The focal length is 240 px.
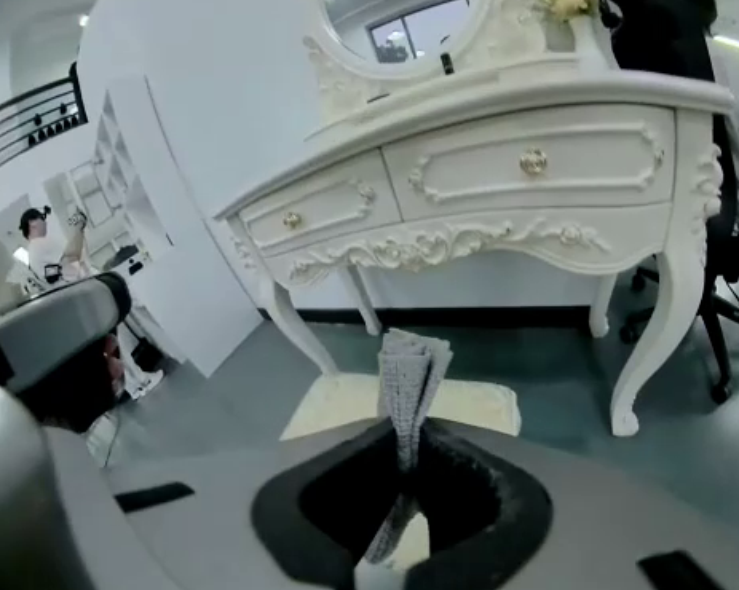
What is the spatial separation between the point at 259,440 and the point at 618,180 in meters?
1.335

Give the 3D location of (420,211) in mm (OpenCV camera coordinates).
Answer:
(77, -131, 358)

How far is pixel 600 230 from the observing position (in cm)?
21.7

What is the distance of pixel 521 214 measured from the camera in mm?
275

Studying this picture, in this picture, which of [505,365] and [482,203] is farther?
[505,365]

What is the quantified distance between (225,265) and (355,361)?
114.8 centimetres

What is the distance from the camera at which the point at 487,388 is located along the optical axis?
29.4 centimetres

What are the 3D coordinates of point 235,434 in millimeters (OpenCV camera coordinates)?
(-659, 650, 1014)

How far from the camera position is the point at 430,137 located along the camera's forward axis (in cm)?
28.1

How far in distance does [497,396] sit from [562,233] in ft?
0.778

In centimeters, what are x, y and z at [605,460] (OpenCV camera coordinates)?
(60.0, 44.6, 36.9)

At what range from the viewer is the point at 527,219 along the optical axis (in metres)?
0.272

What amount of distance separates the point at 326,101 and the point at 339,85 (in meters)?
0.067

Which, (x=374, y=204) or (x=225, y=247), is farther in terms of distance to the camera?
(x=225, y=247)

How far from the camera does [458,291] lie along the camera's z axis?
0.908m

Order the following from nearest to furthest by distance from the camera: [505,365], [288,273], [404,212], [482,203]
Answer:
[482,203], [404,212], [288,273], [505,365]

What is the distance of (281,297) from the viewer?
696 mm

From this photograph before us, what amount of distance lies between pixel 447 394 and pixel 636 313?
0.862m

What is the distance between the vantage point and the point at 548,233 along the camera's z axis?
261mm

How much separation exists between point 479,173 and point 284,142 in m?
0.855

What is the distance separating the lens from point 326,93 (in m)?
0.641

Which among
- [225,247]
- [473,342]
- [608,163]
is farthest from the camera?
[225,247]

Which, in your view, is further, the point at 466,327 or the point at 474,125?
the point at 466,327
